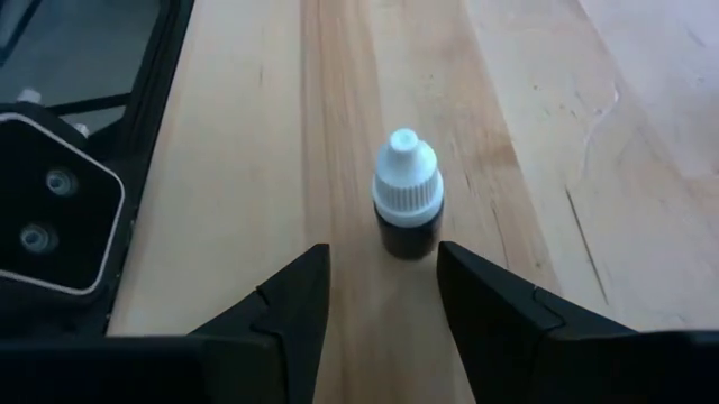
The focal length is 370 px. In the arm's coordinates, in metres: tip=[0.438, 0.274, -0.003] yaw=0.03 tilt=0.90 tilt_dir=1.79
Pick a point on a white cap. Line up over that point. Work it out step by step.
White cap: at (407, 201)
Spot straight below the gripper: (392, 262)
Offset right in the picture: about 0.008 m
Offset up in the picture: about 0.003 m
Picture right, in the arm's axes = (cos(yaw), sin(yaw)) = (cos(0.03), sin(0.03)) = (1.000, 0.030)
Picture up, in the arm's axes = (-sin(yaw), cos(yaw)) = (-0.030, 1.000)
Move = offset right * picture right + offset up * picture up = 0.008 * (1.000, 0.030) + 0.003 * (-0.030, 1.000) = (0.008, 0.003) m
Goal = tip + move = (0.438, 0.274) + (0.008, 0.003) = (0.446, 0.277) m
Distance to move = sqrt(0.008^2 + 0.003^2) = 0.009 m
Lined up before the move (within 0.02 m)? 0.009 < 0.02, so yes
